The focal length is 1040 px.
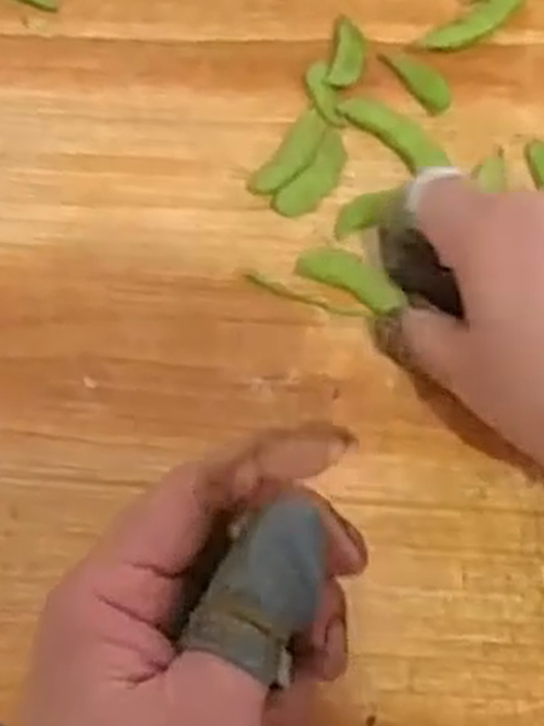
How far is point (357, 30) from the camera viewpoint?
0.411 m

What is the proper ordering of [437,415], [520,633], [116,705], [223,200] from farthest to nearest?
[223,200]
[437,415]
[520,633]
[116,705]

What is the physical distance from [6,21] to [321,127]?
0.470ft

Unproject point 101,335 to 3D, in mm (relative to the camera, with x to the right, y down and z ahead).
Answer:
(-59, -10, 359)

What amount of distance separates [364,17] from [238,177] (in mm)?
94

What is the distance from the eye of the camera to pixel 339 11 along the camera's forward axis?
1.390 ft

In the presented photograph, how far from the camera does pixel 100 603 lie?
252mm

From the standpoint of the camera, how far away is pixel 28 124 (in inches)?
15.80

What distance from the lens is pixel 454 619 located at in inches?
12.45

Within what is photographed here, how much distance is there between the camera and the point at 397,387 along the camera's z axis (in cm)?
35.1

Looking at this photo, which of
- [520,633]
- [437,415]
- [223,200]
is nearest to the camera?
[520,633]

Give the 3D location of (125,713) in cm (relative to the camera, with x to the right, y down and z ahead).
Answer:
(-3.3, 7.9, 23.7)

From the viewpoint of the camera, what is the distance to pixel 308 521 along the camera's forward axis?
26.0 cm

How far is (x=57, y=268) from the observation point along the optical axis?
37.2 centimetres

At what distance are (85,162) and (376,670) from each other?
213mm

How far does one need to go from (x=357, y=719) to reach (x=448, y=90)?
0.233 metres

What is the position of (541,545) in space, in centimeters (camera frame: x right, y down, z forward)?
(8.3, 5.6, 32.6)

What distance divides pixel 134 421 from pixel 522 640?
13.9 cm

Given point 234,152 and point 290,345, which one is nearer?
point 290,345

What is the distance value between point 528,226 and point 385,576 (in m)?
0.114

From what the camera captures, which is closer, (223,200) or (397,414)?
(397,414)

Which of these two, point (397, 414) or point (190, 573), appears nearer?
point (190, 573)

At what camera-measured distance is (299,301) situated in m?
0.366
